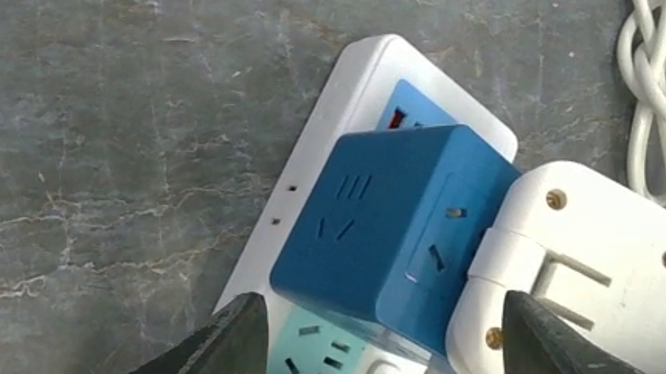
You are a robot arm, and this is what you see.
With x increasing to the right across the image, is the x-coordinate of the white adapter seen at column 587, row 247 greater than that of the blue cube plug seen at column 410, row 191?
yes
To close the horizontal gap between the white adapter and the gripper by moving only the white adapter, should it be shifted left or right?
left
